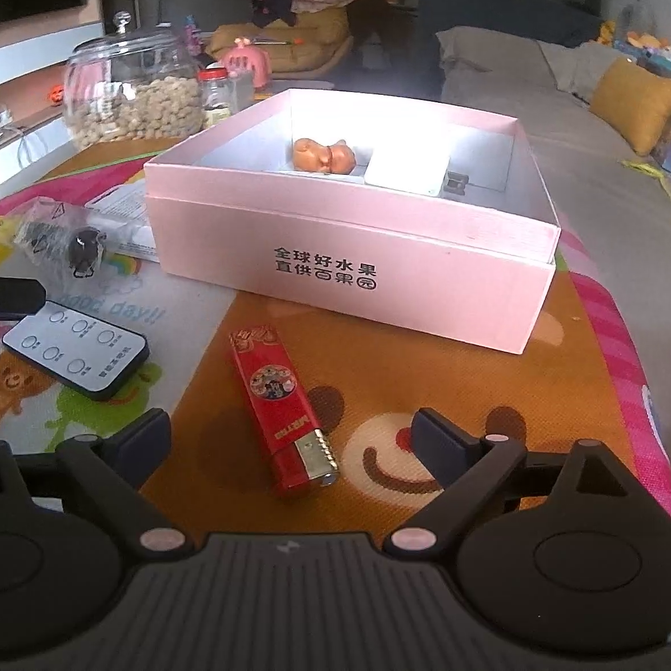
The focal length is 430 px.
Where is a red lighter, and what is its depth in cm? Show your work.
Pixel: (293, 440)
Endpoints: (254, 417), (308, 399)
Size in pixels = √((308 − 254)² + (417 − 399)²) = 57 px
Real size ≈ 2.1 cm
Depth = focal length × real size ÷ size in pixels = 430 × 2.1 ÷ 57 = 15.8 cm
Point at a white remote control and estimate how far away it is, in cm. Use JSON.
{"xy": [80, 350], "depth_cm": 19.3}
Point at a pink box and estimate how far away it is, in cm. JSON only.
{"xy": [458, 259], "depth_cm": 17.2}
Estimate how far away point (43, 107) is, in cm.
214.0
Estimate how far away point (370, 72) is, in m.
3.30
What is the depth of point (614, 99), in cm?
88.9
